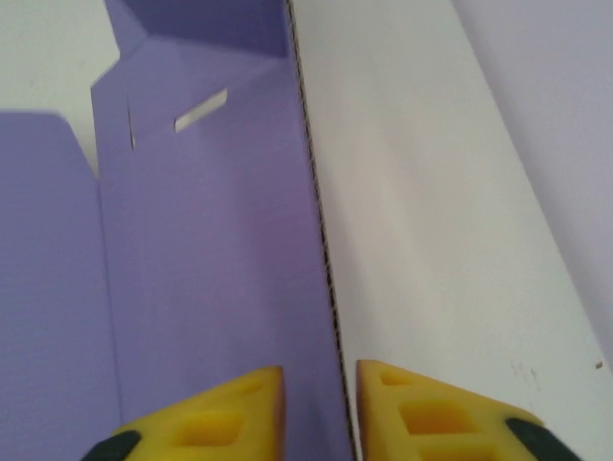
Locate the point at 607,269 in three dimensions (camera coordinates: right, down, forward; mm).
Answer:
(336, 43, 433)

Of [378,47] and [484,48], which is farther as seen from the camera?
[484,48]

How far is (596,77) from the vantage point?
1.382ft

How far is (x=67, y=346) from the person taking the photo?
0.202m

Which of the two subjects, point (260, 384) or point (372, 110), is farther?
point (372, 110)

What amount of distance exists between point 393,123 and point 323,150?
0.338ft

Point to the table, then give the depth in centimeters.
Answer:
[418, 189], 39.4 centimeters

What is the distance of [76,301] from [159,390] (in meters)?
0.069

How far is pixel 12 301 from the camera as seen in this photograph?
196mm

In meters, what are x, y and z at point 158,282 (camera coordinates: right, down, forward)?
(-0.071, 0.025, 0.189)

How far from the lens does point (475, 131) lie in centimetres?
47.6

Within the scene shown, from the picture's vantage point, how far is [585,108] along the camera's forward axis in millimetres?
433

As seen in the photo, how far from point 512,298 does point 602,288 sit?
0.126 m

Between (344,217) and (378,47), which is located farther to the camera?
(378,47)

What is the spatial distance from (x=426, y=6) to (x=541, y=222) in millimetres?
318

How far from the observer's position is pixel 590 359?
437 mm

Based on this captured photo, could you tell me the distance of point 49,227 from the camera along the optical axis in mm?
213

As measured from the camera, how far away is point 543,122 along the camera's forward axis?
0.474 metres
